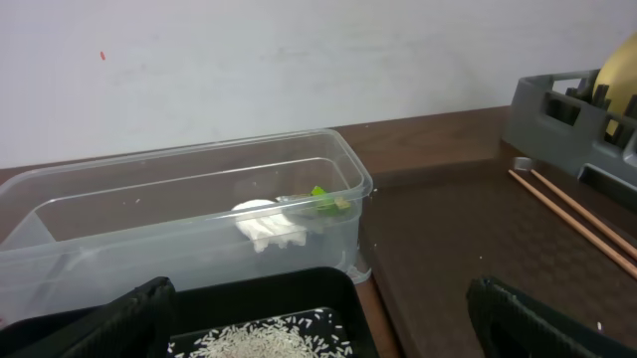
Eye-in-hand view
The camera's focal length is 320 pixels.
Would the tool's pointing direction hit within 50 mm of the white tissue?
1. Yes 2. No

2. No

